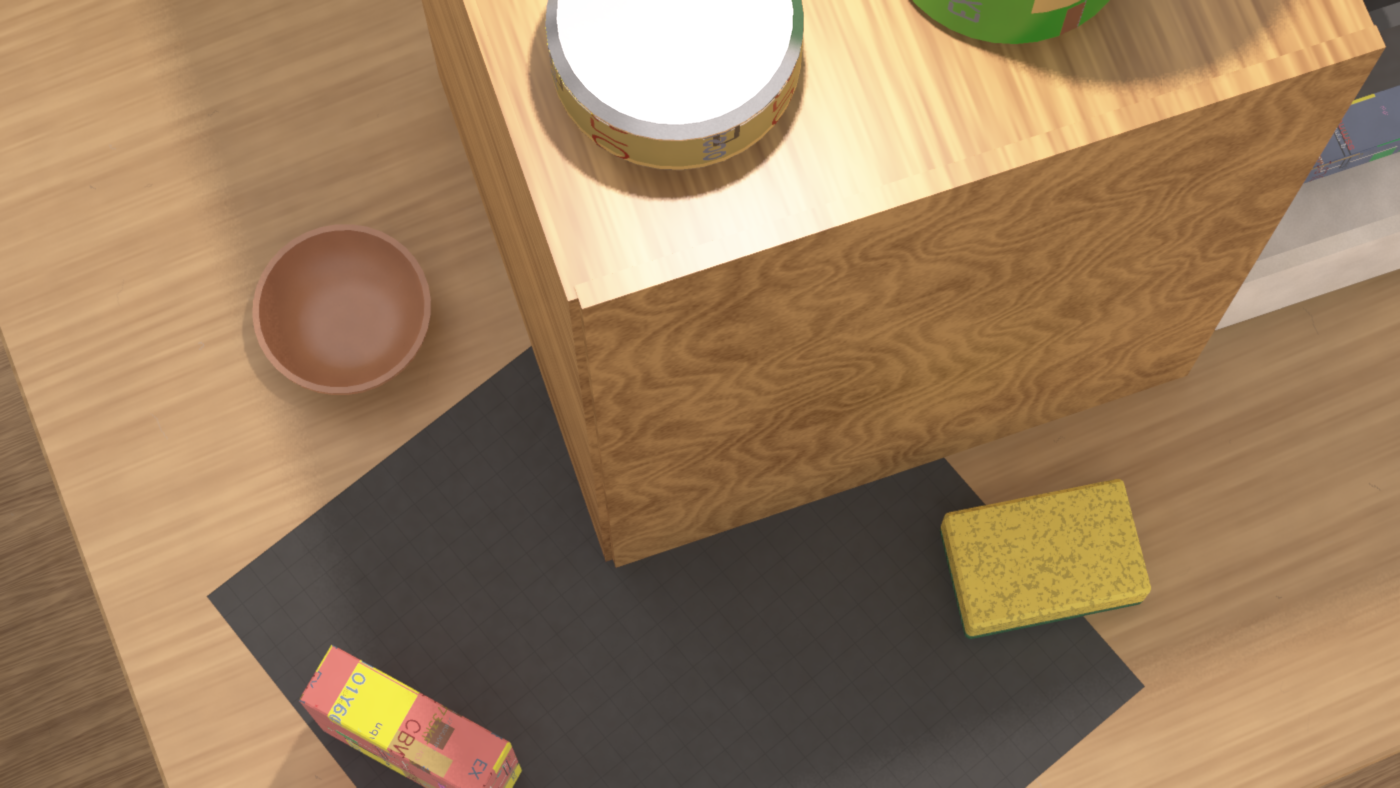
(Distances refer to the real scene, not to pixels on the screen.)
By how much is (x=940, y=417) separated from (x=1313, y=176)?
0.790ft

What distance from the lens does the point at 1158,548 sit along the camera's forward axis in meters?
1.251

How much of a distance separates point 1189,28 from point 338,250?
1.655 ft

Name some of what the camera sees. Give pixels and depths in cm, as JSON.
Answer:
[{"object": "bowl", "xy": [341, 309], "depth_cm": 128.0}, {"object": "sponge", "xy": [1044, 558], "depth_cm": 122.2}]

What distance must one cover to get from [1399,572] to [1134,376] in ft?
0.509

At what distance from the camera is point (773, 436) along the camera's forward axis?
112.0 centimetres

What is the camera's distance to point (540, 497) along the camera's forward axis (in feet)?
4.127

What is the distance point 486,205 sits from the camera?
1.267 meters

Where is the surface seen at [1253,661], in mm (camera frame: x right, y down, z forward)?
(256, 124, 1236)

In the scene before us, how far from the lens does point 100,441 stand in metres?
1.266

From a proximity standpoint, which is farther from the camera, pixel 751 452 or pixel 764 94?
pixel 751 452

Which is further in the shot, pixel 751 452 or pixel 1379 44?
pixel 751 452

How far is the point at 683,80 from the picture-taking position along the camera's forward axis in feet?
2.844

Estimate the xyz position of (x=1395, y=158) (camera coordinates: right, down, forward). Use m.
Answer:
(0.337, -0.114, 1.295)

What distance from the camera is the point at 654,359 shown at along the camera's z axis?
3.153ft

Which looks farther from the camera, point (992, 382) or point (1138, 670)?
point (1138, 670)

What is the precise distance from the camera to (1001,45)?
2.981 feet

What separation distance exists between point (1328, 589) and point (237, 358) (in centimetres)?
52.6
